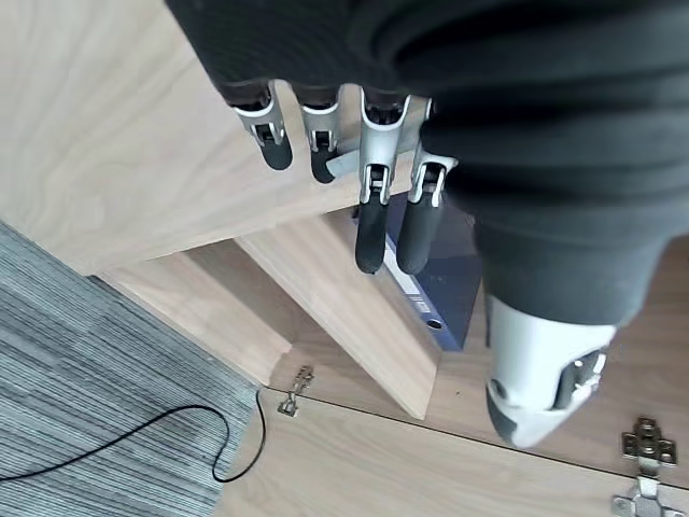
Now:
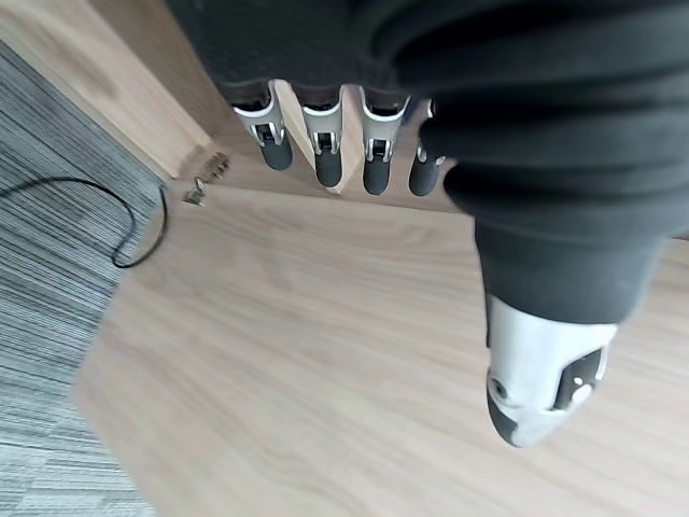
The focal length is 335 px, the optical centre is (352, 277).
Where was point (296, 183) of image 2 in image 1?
[381, 402]
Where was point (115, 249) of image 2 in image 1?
[216, 456]
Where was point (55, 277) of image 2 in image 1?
[172, 496]
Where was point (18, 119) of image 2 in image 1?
[159, 368]
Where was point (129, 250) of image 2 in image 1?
[228, 455]
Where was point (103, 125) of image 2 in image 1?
[218, 357]
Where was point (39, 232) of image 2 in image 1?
[163, 457]
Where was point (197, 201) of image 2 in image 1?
[291, 413]
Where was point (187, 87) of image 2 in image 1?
[278, 313]
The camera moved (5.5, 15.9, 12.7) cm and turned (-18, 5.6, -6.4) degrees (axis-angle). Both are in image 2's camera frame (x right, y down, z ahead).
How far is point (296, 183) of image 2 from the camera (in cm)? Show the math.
Match in image 1: (381, 402)
Lens distortion: small
Corrected for the turn = (381, 402) rotated by (18, -5.6, 6.4) degrees = (340, 292)
Parallax in y = 292 − 183 = 109 px
Pixels from centre = 292 − 277 = 15 px
Depth = (focal length × move down − pixels from centre × move ahead) ÷ parallax = (335 × 15.9 − 15 × 12.7) ÷ 109 = (5326.5 − 190.5) ÷ 109 = 5136 ÷ 109 = 47.1 cm
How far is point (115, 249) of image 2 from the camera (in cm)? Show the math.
Match in image 1: (216, 456)
Lens distortion: small
Corrected for the turn = (216, 456) rotated by (18, -5.6, 6.4) degrees = (180, 325)
Parallax in y = 325 − 249 = 76 px
Pixels from centre = 325 − 277 = 48 px
Depth = (focal length × move down − pixels from centre × move ahead) ÷ parallax = (335 × 15.9 − 48 × 12.7) ÷ 76 = (5326.5 − 609.6) ÷ 76 = 4716.9 ÷ 76 = 62.1 cm
